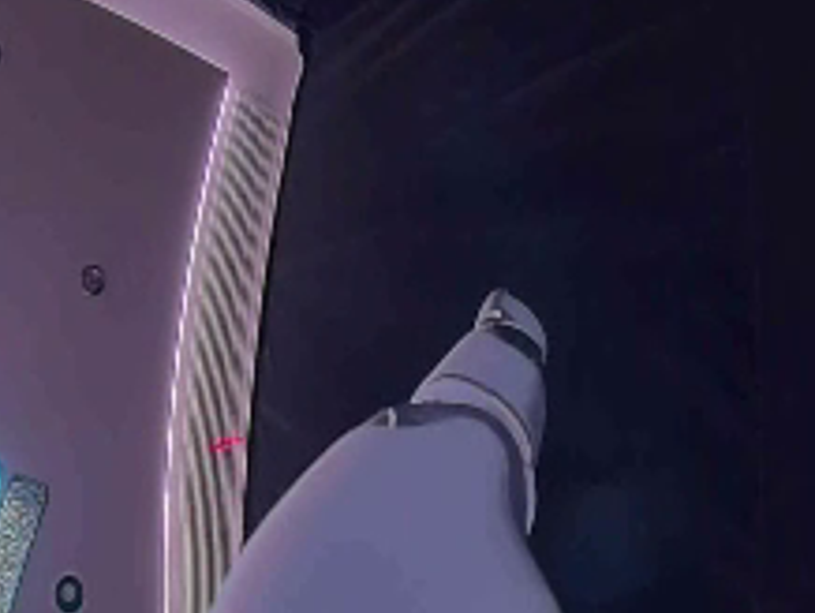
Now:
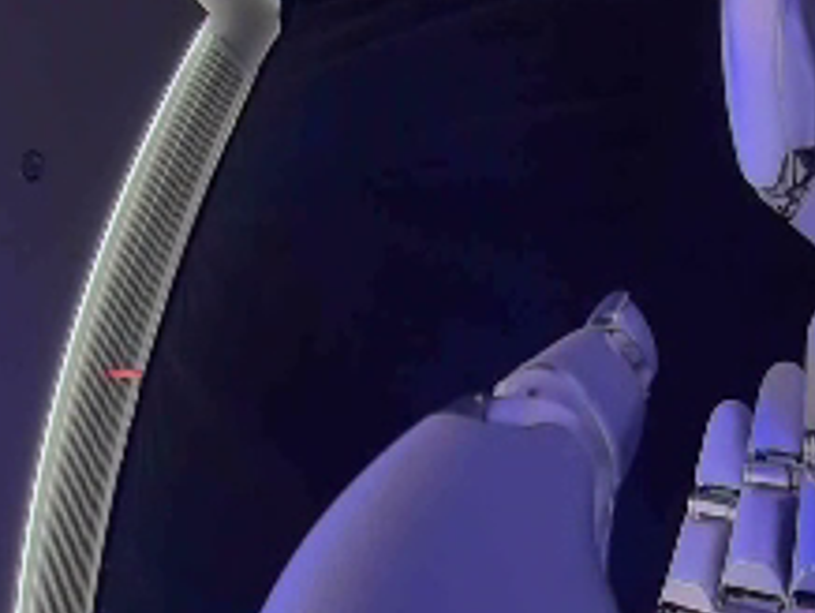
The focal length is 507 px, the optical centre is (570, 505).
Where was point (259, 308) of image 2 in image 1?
[348, 343]
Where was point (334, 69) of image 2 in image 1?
[367, 83]
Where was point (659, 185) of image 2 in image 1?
[741, 103]
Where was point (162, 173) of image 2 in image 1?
[222, 242]
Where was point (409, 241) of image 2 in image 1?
[486, 234]
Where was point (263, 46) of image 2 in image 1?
[291, 85]
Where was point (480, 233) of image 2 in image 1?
[560, 206]
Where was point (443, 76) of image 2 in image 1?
[481, 54]
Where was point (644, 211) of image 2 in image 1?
[732, 136]
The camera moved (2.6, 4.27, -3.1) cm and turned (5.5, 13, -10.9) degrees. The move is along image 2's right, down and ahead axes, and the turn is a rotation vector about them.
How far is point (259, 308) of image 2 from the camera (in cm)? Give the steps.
In image 1: (348, 343)
Lens distortion: too large to triangulate
Depth ≈ 87.8 cm
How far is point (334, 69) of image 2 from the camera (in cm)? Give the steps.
In image 1: (367, 83)
Lens distortion: too large to triangulate
Depth ≈ 95.5 cm
